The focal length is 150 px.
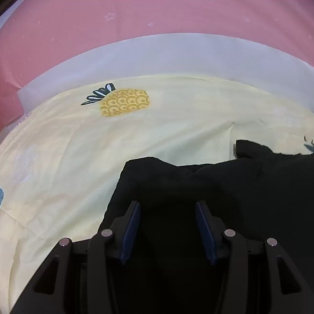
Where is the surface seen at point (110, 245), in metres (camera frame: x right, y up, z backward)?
(-0.025, -0.046, -0.066)

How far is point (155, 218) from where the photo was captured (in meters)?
0.118

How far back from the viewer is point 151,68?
0.363 m

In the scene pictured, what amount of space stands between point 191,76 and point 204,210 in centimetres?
36.3

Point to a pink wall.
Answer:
[144, 17]

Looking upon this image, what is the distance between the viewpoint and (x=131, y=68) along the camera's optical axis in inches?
14.43

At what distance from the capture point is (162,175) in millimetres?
145

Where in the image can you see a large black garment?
(252, 193)

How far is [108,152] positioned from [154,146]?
71 mm

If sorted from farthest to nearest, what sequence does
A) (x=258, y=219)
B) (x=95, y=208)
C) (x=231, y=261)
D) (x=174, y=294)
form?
(x=95, y=208) → (x=258, y=219) → (x=174, y=294) → (x=231, y=261)

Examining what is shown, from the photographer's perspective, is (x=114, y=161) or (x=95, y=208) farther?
(x=114, y=161)

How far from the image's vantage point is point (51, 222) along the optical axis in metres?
0.144

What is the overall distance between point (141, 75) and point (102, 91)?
118 mm

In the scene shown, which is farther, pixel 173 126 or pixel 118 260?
pixel 173 126

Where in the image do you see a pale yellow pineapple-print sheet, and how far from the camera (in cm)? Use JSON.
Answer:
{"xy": [71, 157], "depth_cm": 22.1}

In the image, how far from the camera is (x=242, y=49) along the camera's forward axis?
10.65 inches

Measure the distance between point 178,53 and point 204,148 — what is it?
0.290m

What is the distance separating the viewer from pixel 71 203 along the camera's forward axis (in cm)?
16.4

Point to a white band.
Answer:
(168,55)

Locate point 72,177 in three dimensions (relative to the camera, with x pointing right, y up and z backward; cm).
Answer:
(-12.7, -2.9, -19.3)

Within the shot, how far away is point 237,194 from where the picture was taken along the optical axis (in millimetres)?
125
